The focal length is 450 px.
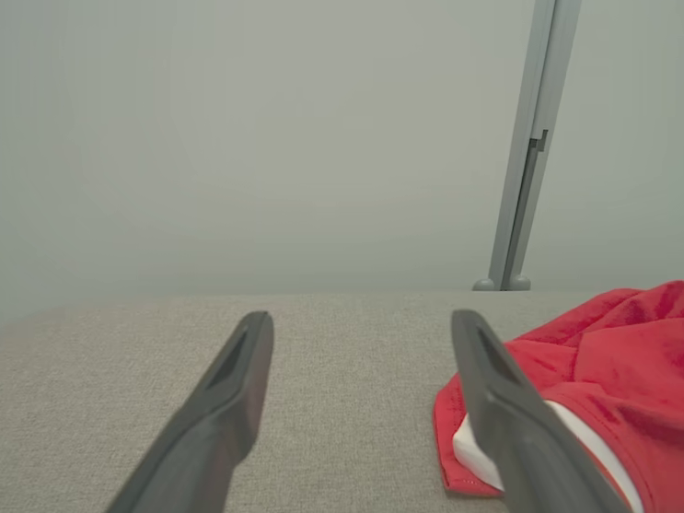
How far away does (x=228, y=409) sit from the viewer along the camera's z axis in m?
0.075

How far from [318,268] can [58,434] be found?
524 mm

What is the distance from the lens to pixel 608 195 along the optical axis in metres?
0.767

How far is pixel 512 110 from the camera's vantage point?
70.3 centimetres

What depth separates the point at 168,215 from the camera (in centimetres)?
75.5

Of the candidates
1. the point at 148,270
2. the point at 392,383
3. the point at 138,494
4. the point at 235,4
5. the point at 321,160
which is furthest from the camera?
the point at 148,270

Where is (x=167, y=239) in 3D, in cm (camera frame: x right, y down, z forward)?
(-28.8, -2.7, 77.1)

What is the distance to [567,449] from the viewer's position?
6.4 cm

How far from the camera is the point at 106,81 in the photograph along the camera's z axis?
2.205 feet

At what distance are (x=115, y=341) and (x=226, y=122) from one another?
1.292 ft

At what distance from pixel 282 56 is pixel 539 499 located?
69.5cm

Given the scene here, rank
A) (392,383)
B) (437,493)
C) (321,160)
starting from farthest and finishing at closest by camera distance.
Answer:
(321,160)
(392,383)
(437,493)

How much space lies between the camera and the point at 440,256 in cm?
80.0

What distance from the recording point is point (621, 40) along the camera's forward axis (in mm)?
668

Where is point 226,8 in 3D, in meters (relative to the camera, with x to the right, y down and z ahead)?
(-0.154, -0.333, 0.641)

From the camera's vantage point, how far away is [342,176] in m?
0.737

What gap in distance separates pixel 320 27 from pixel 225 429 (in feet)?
2.216

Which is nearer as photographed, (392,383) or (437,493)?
(437,493)

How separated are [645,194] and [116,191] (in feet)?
2.908

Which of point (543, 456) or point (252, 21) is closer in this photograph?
point (543, 456)

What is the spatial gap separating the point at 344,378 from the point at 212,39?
0.530 metres

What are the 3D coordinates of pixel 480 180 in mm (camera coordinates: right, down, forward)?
(229, -124, 746)

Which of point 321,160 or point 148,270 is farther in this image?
point 148,270
